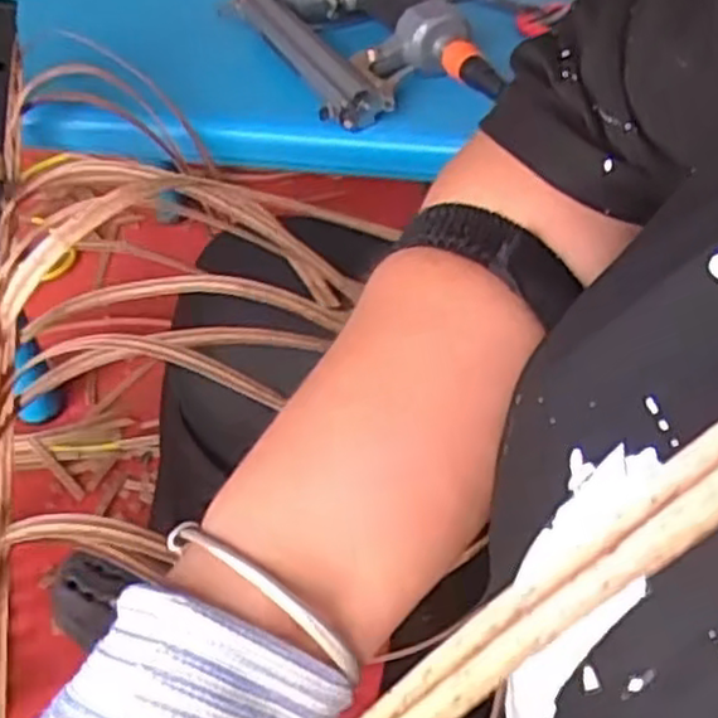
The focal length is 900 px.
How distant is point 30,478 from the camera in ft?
3.481

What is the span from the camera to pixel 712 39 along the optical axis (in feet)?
0.809

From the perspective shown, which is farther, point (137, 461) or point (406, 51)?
point (137, 461)

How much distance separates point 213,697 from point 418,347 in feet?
0.375

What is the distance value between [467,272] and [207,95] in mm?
1016

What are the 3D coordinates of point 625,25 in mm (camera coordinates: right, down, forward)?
(87, -108, 286)

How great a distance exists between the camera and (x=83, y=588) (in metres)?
0.889

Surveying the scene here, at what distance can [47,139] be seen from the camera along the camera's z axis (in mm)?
713

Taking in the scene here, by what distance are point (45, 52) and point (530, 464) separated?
546 millimetres

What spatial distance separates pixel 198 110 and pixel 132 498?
0.543 metres

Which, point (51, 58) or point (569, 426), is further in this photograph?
point (51, 58)

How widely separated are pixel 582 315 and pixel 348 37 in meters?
0.569

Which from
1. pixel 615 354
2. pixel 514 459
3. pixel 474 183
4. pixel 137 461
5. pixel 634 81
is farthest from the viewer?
pixel 137 461

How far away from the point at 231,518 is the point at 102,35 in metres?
0.955

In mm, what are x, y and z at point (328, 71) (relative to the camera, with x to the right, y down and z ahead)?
(-23, -218, 673)

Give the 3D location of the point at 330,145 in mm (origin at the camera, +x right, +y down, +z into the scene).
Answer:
(-21, -158, 658)

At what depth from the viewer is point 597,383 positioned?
22.2 cm

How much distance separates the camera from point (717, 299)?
0.197m

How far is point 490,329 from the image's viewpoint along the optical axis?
0.914ft

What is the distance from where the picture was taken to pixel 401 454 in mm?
263

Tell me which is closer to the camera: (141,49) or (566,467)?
(566,467)

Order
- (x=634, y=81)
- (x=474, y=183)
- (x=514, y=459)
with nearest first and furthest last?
(x=514, y=459) < (x=634, y=81) < (x=474, y=183)

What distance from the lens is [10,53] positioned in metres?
0.639
